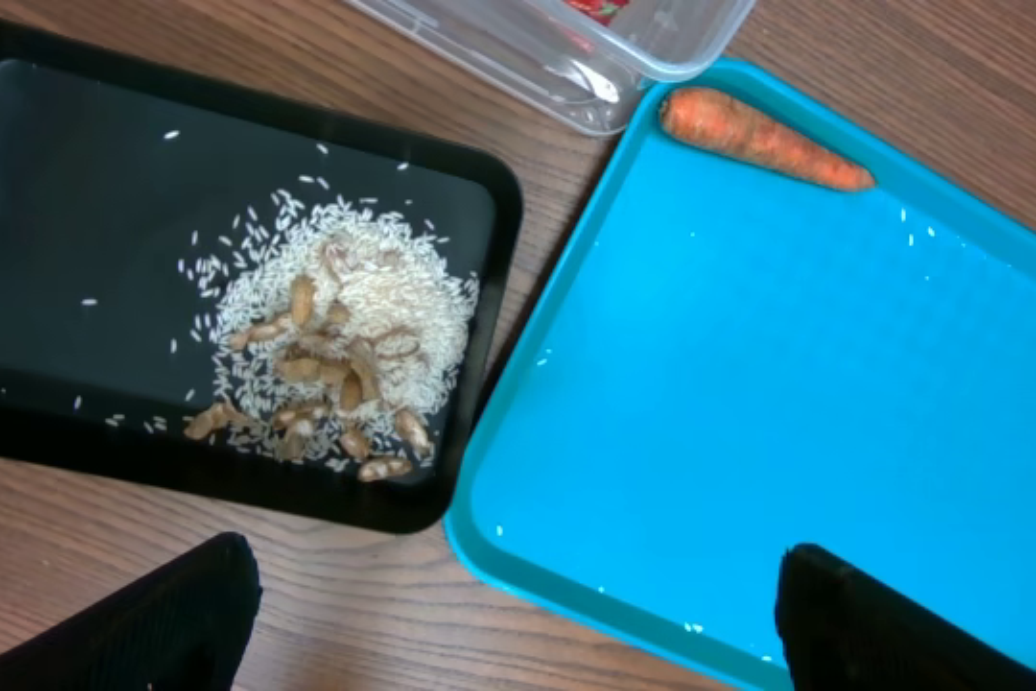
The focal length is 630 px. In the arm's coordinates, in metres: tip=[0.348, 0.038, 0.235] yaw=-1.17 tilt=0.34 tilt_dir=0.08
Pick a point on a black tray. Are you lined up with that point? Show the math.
Black tray: pixel (20, 288)
Spot straight below the gripper: (467, 351)
Error right in the image ≈ -0.221 m
Error up in the image ≈ 0.030 m
Image right, in the arm's axes = (cos(yaw), sin(yaw)) = (cos(-1.17), sin(-1.17)) = (0.390, -0.921)
Image up, in the arm's axes = (-sin(yaw), cos(yaw)) = (0.921, 0.390)
Move = error right × image right + error up × image up = -0.221 × (0.390, -0.921) + 0.030 × (0.921, 0.390) = (-0.059, 0.215) m
New position = tip + move = (0.348, 0.038) + (-0.059, 0.215) = (0.289, 0.253) m
Distance to move = √((-0.059)² + 0.215²) = 0.223 m
Lined up (within 0.02 m)? 0.223 ≥ 0.02, so no
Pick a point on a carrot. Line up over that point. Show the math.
Carrot: pixel (762, 142)
Spot straight below the gripper: (467, 351)
Error right in the image ≈ 0.143 m
Error up in the image ≈ 0.105 m
Image right, in the arm's axes = (cos(yaw), sin(yaw)) = (cos(-1.17), sin(-1.17)) = (0.390, -0.921)
Image up, in the arm's axes = (-sin(yaw), cos(yaw)) = (0.921, 0.390)
Move = error right × image right + error up × image up = 0.143 × (0.390, -0.921) + 0.105 × (0.921, 0.390) = (0.152, -0.091) m
New position = tip + move = (0.348, 0.038) + (0.152, -0.091) = (0.500, -0.053) m
Distance to move = √(0.152² + (-0.091)²) = 0.177 m
Lined up before moving (within 0.02 m)? 0.177 ≥ 0.02, so no
